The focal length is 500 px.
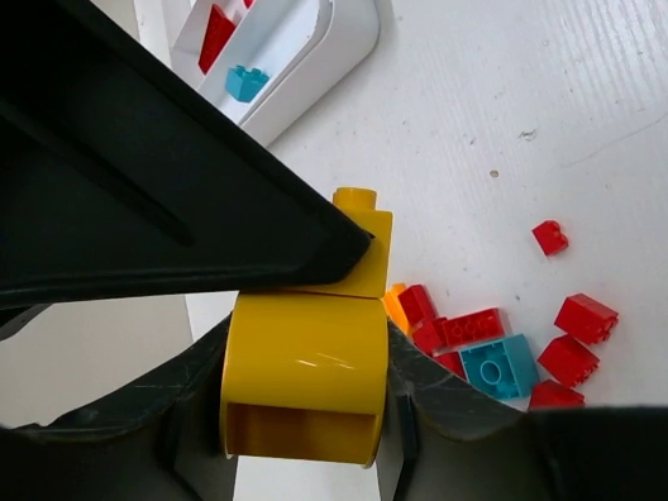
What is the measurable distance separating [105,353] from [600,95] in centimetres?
55.6

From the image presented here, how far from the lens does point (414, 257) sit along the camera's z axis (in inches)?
13.01

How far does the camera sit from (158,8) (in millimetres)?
670

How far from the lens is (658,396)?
0.220 meters

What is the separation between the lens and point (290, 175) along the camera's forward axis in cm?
9.7

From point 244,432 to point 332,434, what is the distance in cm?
2.1

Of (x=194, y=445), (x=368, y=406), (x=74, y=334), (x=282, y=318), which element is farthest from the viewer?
(x=74, y=334)

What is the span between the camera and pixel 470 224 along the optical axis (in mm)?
295

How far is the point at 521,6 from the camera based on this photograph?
0.863ft

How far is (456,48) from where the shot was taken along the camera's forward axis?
296 millimetres

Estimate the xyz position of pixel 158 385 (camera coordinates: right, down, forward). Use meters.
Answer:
(-0.031, 0.024, 0.087)

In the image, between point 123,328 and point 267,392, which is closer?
point 267,392

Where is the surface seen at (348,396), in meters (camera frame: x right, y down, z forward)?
(0.002, 0.025, 0.083)

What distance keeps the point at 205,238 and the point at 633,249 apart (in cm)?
20.6

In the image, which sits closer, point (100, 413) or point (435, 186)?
point (100, 413)

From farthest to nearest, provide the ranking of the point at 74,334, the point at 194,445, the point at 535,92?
1. the point at 74,334
2. the point at 535,92
3. the point at 194,445

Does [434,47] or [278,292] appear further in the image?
[434,47]

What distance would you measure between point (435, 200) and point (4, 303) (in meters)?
0.259

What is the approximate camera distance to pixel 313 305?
0.104 metres

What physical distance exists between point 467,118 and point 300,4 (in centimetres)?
19.4

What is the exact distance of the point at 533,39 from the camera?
0.259 metres

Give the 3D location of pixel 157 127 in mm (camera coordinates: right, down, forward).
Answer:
(-33, -23, 93)

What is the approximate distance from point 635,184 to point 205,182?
0.206 metres
